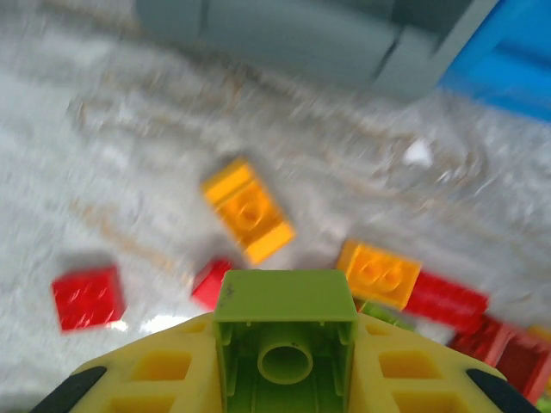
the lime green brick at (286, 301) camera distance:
0.078m.
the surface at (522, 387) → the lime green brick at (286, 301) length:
0.268m.
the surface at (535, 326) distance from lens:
0.271m.
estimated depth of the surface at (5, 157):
0.193m.
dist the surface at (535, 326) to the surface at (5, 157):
0.395m.
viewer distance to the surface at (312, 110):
0.221m.
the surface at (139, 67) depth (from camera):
0.200m.
